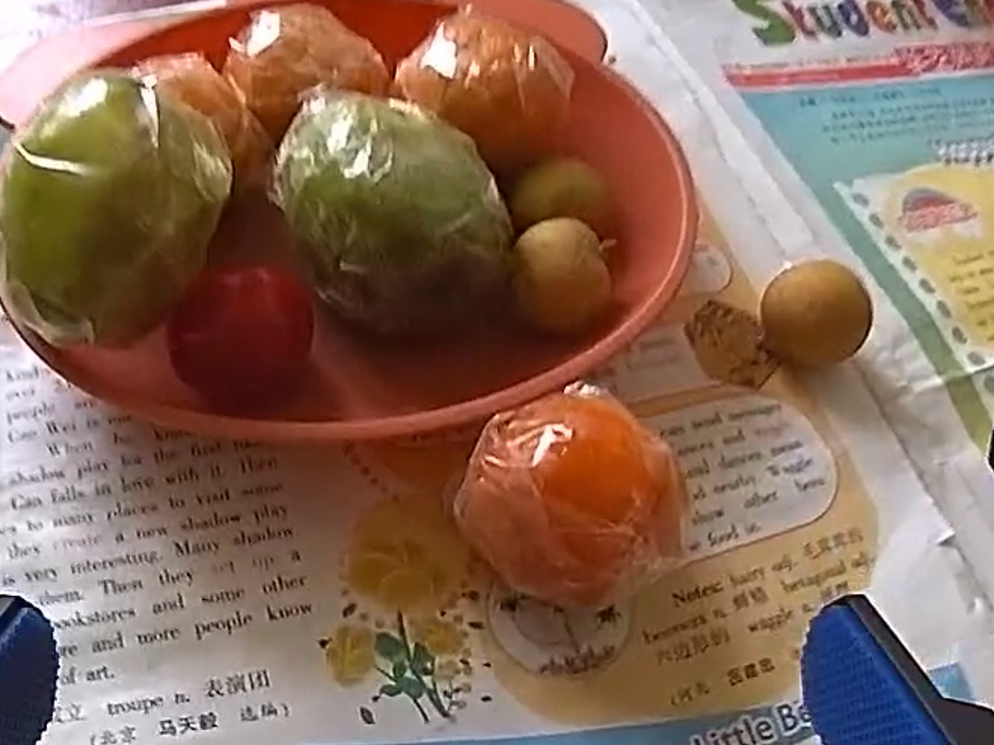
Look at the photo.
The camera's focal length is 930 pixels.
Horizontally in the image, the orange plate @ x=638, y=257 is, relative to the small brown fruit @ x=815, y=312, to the left.
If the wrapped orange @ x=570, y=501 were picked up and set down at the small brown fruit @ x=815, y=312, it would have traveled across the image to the right.
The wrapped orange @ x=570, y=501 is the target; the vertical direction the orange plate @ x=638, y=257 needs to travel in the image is down.
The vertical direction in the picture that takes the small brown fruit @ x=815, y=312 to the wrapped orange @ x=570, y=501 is down.
